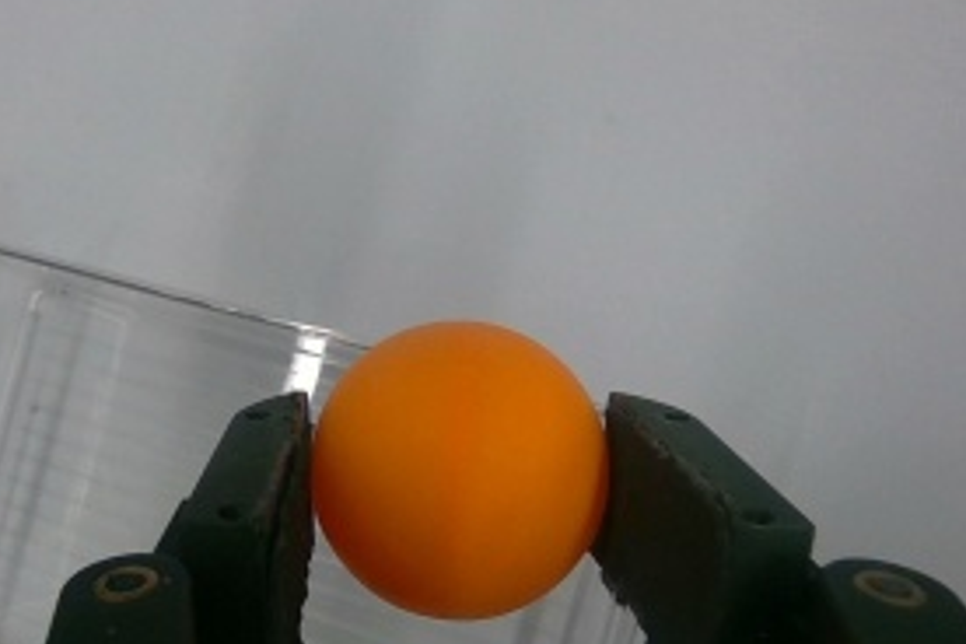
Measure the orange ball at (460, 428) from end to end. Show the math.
Real size ≈ 3.5 cm
Edge pixels: (460, 323), (460, 617)
Size in pixels = 617 − 323 = 294 px
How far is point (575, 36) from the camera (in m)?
0.273
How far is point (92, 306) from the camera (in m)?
0.315
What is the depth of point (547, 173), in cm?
27.4
